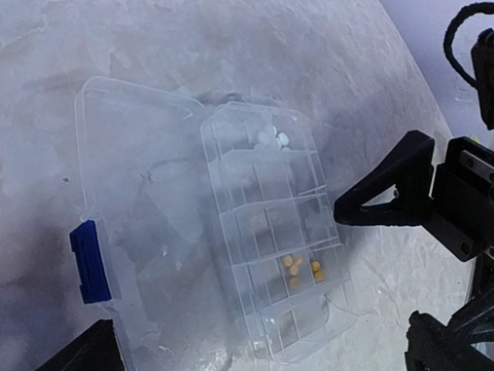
lateral and vertical fingertip move to the blue latch: 2 in left, 1 in up.
the blue latch distance to camera: 4 in.
